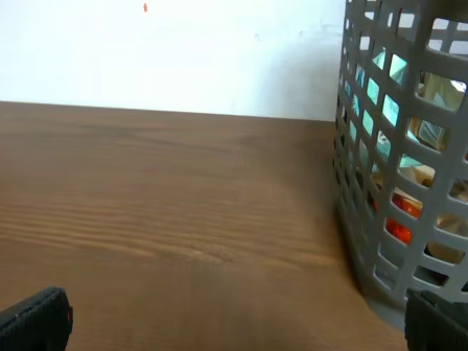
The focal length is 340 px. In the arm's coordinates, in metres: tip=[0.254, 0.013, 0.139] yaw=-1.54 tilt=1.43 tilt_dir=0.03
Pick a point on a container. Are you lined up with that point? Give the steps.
Container: at (454, 166)
Spot straight below the gripper: below the image
Error right in the image ≈ 0.107 m
Error up in the image ≈ 0.084 m
Image right, in the arm's axes = (cos(yaw), sin(yaw)) = (cos(-1.54), sin(-1.54)) = (0.031, -1.000)
Image up, in the arm's axes = (-sin(yaw), cos(yaw)) = (1.000, 0.031)
Move = error right · image right + error up · image up = 0.107 · (0.031, -1.000) + 0.084 · (1.000, 0.031) = (0.087, -0.104) m
Target = tip + move = (0.254, 0.013) + (0.087, -0.104) = (0.341, -0.091) m
Length of the move = √(0.087² + (-0.104)²) = 0.136 m
Lined up (within 0.02 m)? 0.136 ≥ 0.02, so no
